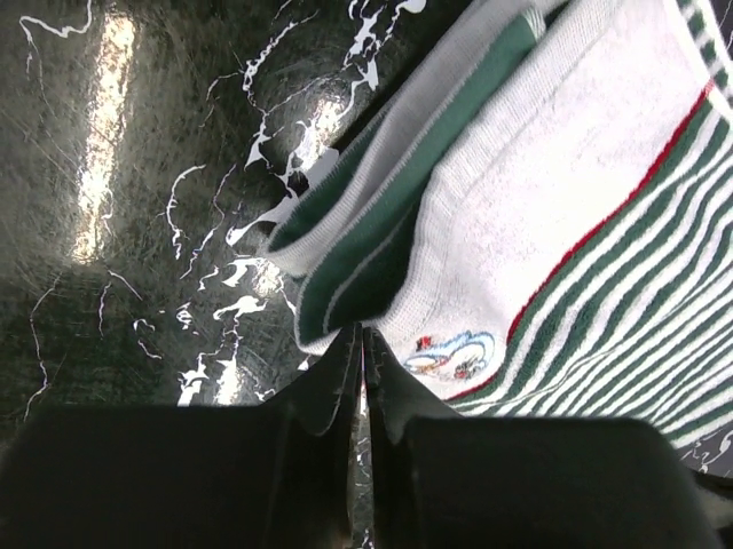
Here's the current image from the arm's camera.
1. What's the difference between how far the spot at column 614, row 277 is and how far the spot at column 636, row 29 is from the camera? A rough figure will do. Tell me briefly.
6 centimeters, approximately.
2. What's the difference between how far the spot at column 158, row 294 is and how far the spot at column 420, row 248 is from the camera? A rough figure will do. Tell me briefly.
4 centimeters, approximately.
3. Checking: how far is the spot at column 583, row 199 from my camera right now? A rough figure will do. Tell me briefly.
Around 17 centimeters.
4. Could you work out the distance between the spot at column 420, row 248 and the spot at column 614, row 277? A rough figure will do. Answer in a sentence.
That's roughly 12 centimeters.
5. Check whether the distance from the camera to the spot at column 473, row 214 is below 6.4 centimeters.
no
